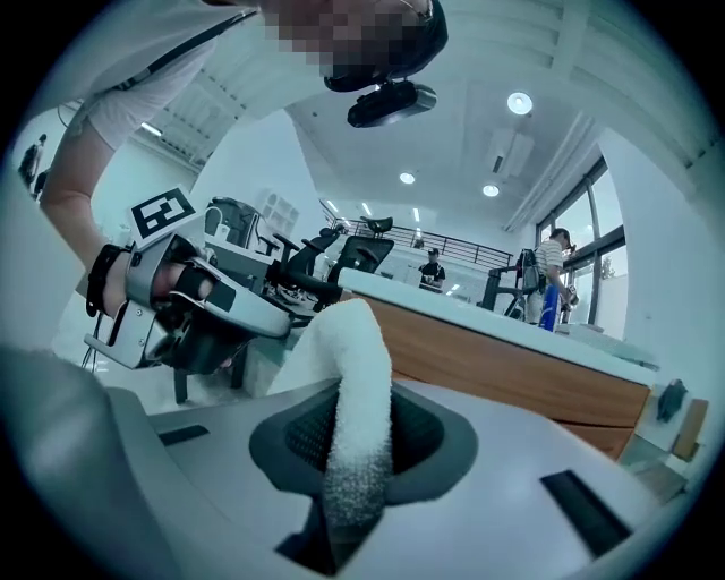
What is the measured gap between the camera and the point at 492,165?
3.705 meters

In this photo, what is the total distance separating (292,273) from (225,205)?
153.3 cm

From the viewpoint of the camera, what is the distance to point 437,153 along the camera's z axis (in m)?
4.859

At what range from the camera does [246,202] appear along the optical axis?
280.7 centimetres

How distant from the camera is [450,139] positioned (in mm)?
4174

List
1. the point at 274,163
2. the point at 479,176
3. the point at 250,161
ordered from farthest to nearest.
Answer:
the point at 479,176 → the point at 274,163 → the point at 250,161

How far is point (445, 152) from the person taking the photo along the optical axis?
15.378ft

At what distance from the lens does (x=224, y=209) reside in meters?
1.669

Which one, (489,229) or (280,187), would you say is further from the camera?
(489,229)

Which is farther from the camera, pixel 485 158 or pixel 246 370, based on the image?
pixel 485 158

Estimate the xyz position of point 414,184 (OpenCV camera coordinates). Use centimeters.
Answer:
(208.3, -464.5, 660.4)

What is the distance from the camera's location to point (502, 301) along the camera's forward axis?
5.804 meters

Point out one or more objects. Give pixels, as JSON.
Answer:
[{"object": "cloth", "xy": [357, 375]}]

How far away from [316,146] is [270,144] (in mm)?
4764

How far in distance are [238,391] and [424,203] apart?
28.683ft

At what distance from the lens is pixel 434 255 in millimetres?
3335

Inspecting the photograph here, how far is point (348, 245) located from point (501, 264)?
6955 mm

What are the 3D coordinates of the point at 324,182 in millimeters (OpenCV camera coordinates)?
(-2270, -5848, 8248)
